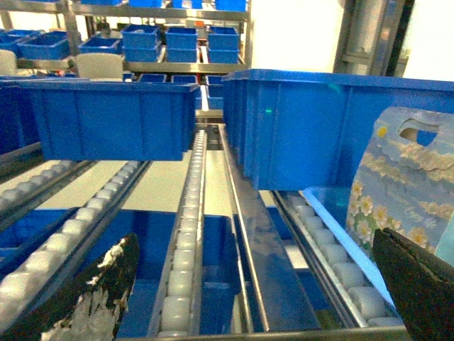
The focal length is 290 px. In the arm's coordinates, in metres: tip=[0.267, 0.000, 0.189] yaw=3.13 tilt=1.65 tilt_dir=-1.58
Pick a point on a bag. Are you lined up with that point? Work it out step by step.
Bag: at (408, 192)
Spot straight below the gripper: below the image
Error right in the image ≈ 0.160 m
Error up in the image ≈ 0.152 m
Image right, in the arm's axes = (cos(yaw), sin(yaw)) = (cos(3.13), sin(3.13)) = (-1.000, 0.012)
Image up, in the arm's axes = (-sin(yaw), cos(yaw)) = (-0.012, -1.000)
Move = error right × image right + error up × image up = 0.160 × (-1.000, 0.012) + 0.152 × (-0.012, -1.000) = (-0.162, -0.150) m
New position = tip + move = (0.267, 0.000) + (-0.162, -0.150) = (0.105, -0.150) m
Length of the move = √((-0.162)² + (-0.150)²) = 0.221 m
Lined up (within 0.02 m)? 0.221 ≥ 0.02, so no
